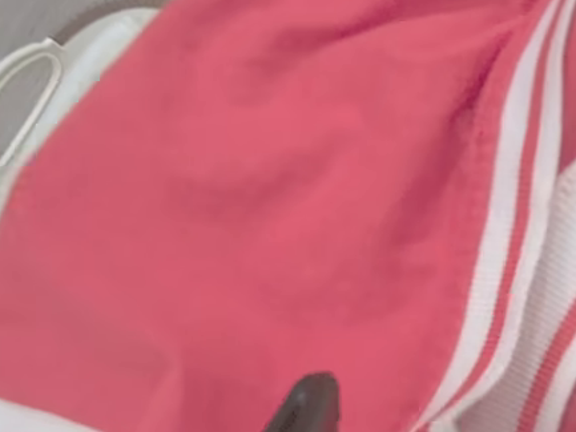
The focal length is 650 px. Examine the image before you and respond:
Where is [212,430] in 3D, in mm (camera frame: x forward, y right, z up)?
(119, -14, -38)

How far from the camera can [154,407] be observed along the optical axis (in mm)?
126

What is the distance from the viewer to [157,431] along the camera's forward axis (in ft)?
0.399

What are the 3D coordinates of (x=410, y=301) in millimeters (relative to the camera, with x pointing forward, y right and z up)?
(109, 20, -14)

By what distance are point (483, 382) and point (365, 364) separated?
2.7cm

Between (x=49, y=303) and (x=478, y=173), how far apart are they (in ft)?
0.286

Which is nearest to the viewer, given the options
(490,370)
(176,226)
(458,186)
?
(490,370)

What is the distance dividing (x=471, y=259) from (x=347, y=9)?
2.37 inches

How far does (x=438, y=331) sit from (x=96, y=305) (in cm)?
6.8

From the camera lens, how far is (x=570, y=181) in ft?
0.320

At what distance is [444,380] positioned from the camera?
9.4 cm

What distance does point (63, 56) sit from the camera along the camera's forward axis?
58.0 centimetres

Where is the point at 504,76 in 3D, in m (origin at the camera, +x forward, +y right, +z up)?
(0.106, 0.035, 0.023)

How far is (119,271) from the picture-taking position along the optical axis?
0.136 metres

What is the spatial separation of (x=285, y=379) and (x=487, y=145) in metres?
0.054

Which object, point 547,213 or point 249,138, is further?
point 249,138

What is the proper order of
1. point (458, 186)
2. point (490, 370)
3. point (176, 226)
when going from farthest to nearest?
point (176, 226) > point (458, 186) > point (490, 370)

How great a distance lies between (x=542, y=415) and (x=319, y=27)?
87 mm

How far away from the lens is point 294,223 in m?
0.127

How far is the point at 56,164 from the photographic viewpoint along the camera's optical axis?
5.95 inches

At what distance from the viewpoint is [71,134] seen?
6.05 inches
